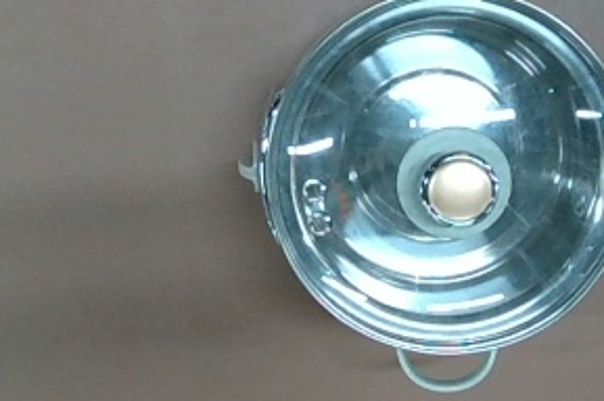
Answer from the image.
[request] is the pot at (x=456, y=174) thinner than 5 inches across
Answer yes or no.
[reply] No.
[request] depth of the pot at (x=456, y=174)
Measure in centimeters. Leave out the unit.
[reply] 48.4
